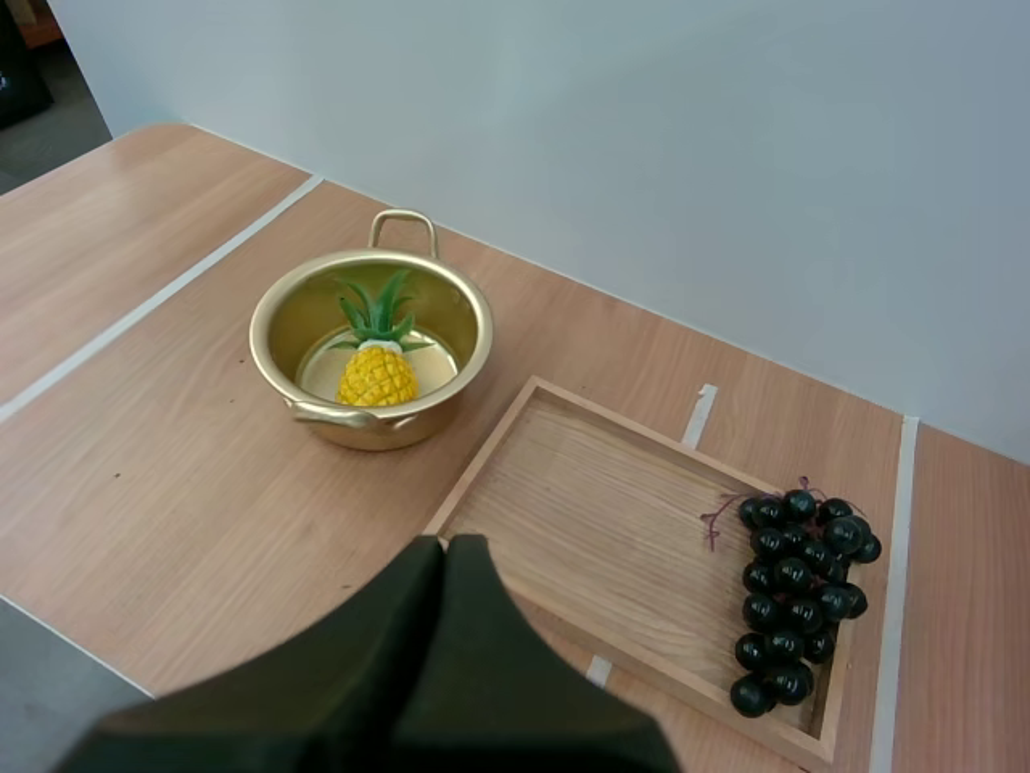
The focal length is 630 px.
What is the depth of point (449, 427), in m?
0.48
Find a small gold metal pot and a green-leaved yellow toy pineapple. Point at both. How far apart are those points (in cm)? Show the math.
Small gold metal pot: at (369, 432), depth ≈ 40.1 cm
Green-leaved yellow toy pineapple: at (374, 376), depth ≈ 43.1 cm
Offset across the image ≈ 3.7 cm
Depth offset = 43.1 − 40.1 = 3.0 cm
Total distance = √(offset across the image² + depth offset²) = √(3.7² + 3.0²) = 4.8 cm
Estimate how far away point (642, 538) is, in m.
0.42
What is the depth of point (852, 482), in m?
0.48
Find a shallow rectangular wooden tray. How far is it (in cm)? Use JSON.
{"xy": [596, 516], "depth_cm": 43.3}
